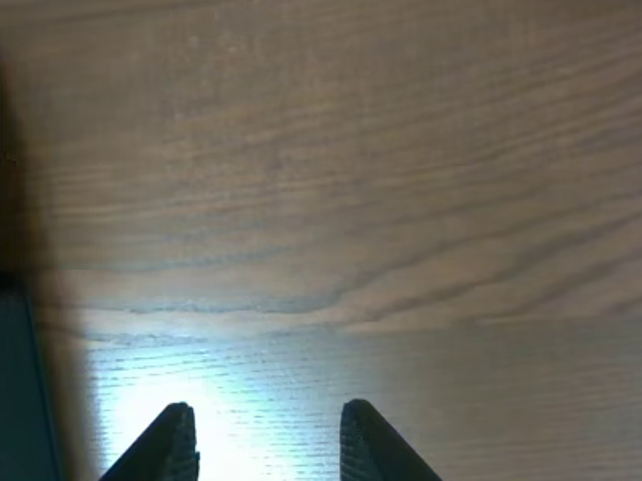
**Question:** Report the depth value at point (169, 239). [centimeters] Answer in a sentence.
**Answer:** The camera sees point (169, 239) at a depth of 31 cm.

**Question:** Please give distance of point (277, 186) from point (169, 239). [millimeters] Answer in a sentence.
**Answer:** The real-world distance between point (277, 186) and point (169, 239) is approximately 72 mm.

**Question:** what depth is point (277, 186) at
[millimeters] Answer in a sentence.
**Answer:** The camera sees point (277, 186) at a depth of 300 mm.

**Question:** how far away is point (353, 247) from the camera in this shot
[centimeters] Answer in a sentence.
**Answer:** Along the camera's viewing axis, point (353, 247) is 30 cm out.

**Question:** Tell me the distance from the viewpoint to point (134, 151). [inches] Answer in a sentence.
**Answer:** Looking through the camera, point (134, 151) is about 12 in away.

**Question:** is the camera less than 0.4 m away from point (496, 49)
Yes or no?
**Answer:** yes

